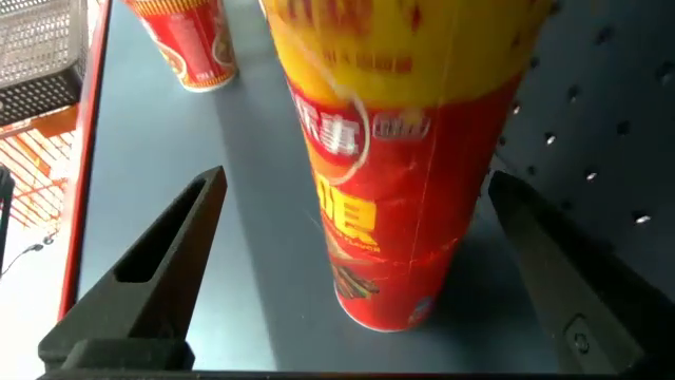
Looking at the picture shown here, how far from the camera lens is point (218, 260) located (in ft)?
0.865

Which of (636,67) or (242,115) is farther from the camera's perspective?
(242,115)

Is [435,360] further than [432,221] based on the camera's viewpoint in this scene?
Yes

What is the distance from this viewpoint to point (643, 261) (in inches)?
6.06

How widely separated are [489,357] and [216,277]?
7.45 inches

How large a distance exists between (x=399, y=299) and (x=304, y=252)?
109 millimetres

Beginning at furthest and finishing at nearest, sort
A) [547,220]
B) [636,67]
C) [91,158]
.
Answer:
1. [91,158]
2. [636,67]
3. [547,220]

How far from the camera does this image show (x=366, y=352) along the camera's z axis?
0.707 feet

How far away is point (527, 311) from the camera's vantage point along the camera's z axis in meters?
0.219

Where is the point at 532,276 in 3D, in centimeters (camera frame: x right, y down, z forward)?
(5.5, 2.5, 9.8)

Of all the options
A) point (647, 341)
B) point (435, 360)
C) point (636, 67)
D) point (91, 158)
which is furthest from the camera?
point (91, 158)

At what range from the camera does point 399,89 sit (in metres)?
0.074

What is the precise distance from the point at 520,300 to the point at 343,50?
0.712 feet

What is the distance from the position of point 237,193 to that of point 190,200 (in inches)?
8.01

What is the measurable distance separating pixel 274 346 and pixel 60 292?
0.545 feet

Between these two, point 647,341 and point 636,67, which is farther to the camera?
point 636,67

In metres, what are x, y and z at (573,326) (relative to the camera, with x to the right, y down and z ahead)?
(0.056, 0.033, 0.082)

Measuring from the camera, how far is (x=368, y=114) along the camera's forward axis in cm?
8.1

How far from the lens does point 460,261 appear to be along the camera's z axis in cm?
24.3

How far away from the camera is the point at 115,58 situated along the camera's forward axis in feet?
1.527

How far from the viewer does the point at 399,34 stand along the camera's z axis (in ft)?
0.212

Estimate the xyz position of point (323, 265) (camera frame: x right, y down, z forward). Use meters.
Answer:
(-0.009, 0.055, 0.253)

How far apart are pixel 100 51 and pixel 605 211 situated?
581mm
